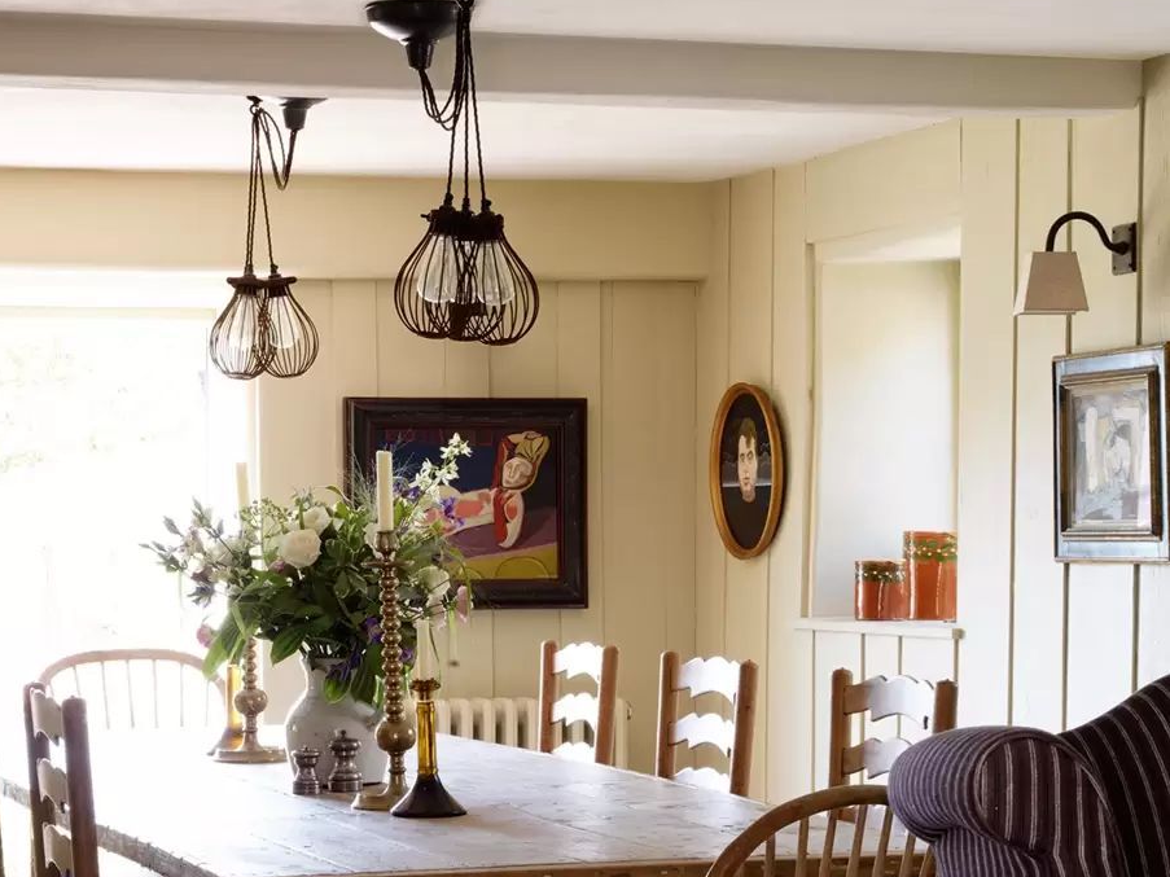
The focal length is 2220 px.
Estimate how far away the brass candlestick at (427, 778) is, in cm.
373.2
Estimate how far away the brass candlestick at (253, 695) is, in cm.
483.2
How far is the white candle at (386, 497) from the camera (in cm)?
371.9
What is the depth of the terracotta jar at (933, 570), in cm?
591.8
